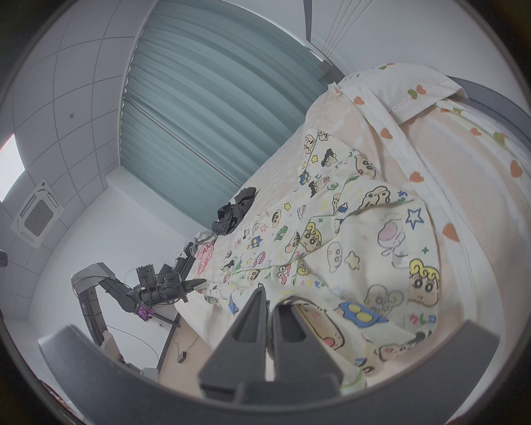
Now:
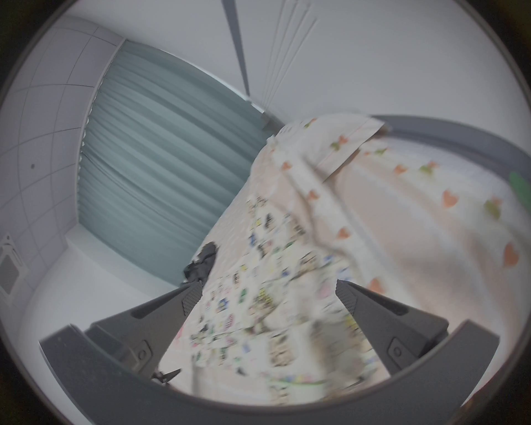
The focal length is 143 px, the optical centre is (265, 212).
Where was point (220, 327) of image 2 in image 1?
[248, 263]
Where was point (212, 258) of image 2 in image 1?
[249, 201]
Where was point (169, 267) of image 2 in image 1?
[203, 211]
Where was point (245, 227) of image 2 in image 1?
[293, 170]
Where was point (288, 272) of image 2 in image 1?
[346, 208]
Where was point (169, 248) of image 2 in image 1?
[207, 191]
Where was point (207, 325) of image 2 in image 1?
[233, 261]
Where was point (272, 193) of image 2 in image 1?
[337, 128]
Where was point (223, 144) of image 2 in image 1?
[275, 91]
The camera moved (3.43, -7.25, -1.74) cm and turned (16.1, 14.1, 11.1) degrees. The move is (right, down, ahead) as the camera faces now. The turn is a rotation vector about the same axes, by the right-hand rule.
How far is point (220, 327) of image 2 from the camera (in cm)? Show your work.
In image 1: (248, 263)
Lens distortion: too large to triangulate
Depth by eye ≈ 34.5 cm
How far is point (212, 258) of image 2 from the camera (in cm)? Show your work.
In image 1: (249, 201)
Lens distortion: small
Corrected for the turn = (249, 201) rotated by (-16.1, -14.1, -11.1) degrees = (213, 249)
Shift in y = 249 - 258 = -9 px, too small to triangulate
Depth by eye ≈ 77.3 cm
